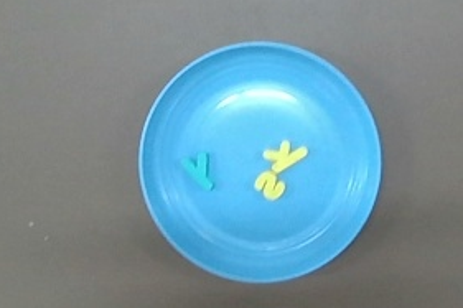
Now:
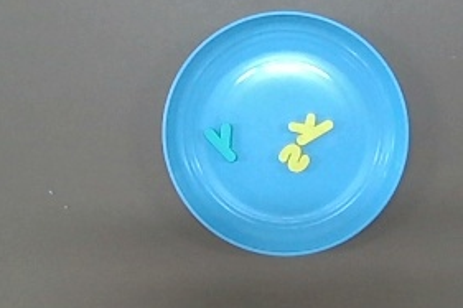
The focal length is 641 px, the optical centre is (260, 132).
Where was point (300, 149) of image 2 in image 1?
[275, 176]
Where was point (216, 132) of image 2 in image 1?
[193, 161]
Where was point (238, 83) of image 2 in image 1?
[213, 112]
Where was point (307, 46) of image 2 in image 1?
[279, 75]
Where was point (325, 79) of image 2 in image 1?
[298, 107]
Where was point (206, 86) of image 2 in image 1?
[182, 117]
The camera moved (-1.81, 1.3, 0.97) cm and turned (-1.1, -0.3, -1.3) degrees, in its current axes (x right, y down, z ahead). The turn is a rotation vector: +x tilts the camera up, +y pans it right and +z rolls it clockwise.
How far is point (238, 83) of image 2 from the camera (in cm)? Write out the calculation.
In image 1: (213, 112)
Lens distortion: small
Corrected for the turn = (213, 112) rotated by (1.1, 0.3, 1.3) degrees = (217, 99)
Shift in x = 217 − 238 = -21 px
Pixels from centre = 217 − 260 = -43 px
Depth = (focal length × move right − pixels from centre × move ahead) ÷ shift = (641 × (-1.81) − (-43) × 0.97) ÷ (-21) = (-1160.21 − (-41.71)) ÷ (-21) = -1118.5 ÷ (-21) = 53.3 cm
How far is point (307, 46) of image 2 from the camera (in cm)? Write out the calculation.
In image 1: (279, 75)
Lens distortion: small
Corrected for the turn = (279, 75) rotated by (1.1, 0.3, 1.3) degrees = (284, 63)
Shift in x = 284 − 307 = -23 px
Pixels from centre = 284 − 260 = 24 px
Depth = (focal length × move right − pixels from centre × move ahead) ÷ shift = (641 × (-1.81) − 24 × 0.97) ÷ (-23) = (-1160.21 − 23.28) ÷ (-23) = -1183.49 ÷ (-23) = 51.5 cm
